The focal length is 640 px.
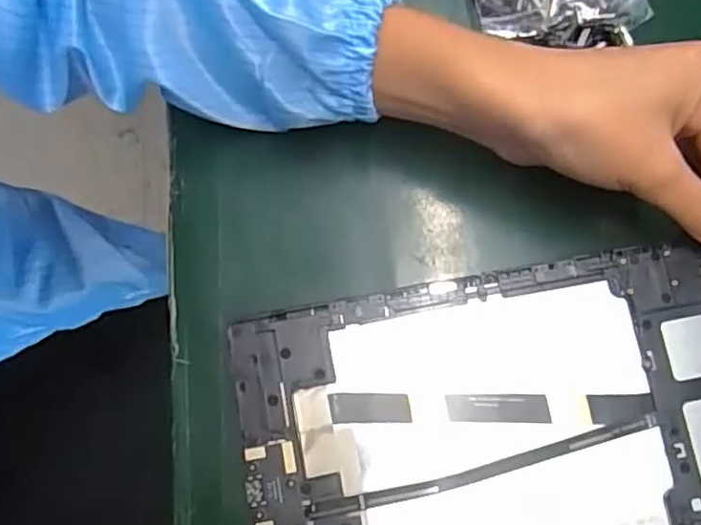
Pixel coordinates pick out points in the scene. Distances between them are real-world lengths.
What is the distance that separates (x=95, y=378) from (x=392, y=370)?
0.209 meters

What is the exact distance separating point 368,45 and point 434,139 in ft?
0.206

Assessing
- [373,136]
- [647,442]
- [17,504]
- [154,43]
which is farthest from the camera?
[17,504]

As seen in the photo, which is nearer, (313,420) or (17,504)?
(313,420)

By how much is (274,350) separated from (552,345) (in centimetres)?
12.5

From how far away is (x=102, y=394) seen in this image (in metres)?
0.401

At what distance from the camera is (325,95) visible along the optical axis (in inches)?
11.87

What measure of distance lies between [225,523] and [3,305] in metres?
0.161

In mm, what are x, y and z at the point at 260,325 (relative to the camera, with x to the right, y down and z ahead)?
(-39, 28, 288)

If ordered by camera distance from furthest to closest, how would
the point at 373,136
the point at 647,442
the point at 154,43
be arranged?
1. the point at 373,136
2. the point at 154,43
3. the point at 647,442

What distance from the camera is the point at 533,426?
268 millimetres

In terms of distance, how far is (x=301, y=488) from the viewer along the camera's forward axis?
266 mm

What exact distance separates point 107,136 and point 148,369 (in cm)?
85.7

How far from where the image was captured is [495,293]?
0.287 metres

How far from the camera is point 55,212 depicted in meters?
0.451

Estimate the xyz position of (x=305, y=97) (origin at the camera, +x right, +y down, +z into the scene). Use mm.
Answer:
(-19, -74, 304)

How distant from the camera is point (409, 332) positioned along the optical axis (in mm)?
284

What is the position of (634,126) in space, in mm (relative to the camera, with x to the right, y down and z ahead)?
(114, -55, 251)

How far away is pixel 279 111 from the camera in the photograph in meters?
0.306

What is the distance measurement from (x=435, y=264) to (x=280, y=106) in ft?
0.339

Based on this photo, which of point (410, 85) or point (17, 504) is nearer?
point (410, 85)

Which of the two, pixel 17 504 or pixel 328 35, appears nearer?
pixel 328 35

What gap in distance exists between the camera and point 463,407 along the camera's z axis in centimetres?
27.2
